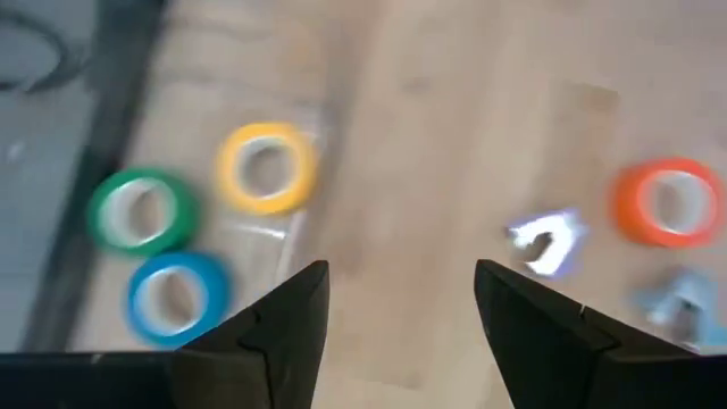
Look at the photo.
Q: If the green tape roll at (132, 182) is struck on the side facing toward the orange tape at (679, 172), which way does it get knocked from the camera's view, right or left?
A: left
Q: If the orange tape were slid straight up to the top edge of the photo, would it still be in the right half?
A: yes
Q: If a robot misplaced the green tape roll at (132, 182) onto the yellow roll at (264, 134)'s location, which direction in the image fixes it, right or left?
A: left
Q: In top-left-origin pixel coordinates, is the y of the orange tape minus the y of the blue roll at (195, 266) negative or positive?
A: negative
Q: Suppose the picture were reflected as in a mirror. Where would the blue roll at (195, 266) sit relative to the gripper, right or left?
A: right
